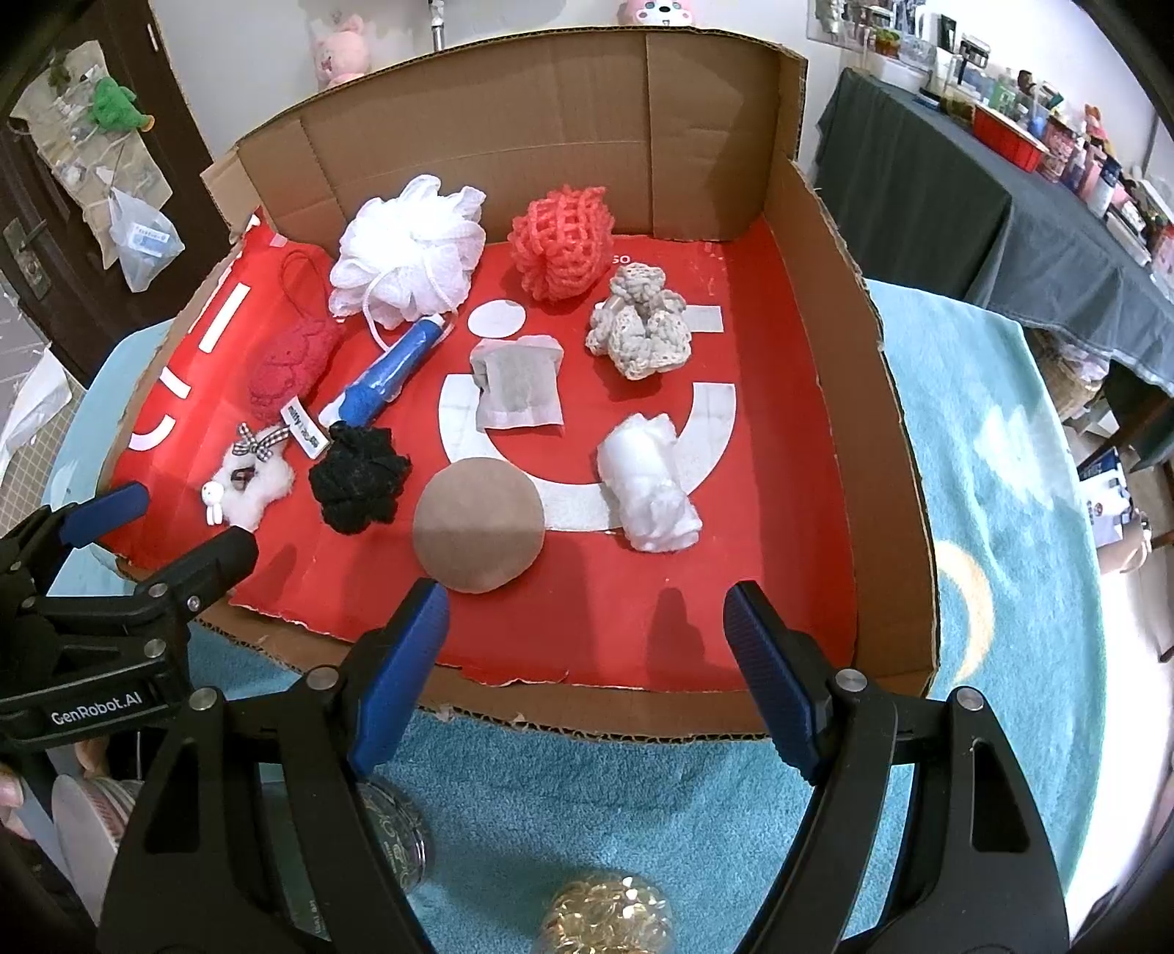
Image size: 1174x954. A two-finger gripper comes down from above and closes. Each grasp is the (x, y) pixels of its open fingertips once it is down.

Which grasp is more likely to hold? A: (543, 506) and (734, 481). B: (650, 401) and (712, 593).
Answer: A

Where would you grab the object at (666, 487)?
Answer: [[577, 507], [704, 484]]

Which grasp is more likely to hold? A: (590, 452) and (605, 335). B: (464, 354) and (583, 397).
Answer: B

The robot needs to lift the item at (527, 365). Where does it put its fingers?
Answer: [[488, 333], [539, 462]]

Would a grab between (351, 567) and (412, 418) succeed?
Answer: Yes

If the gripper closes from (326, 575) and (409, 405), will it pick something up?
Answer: Yes

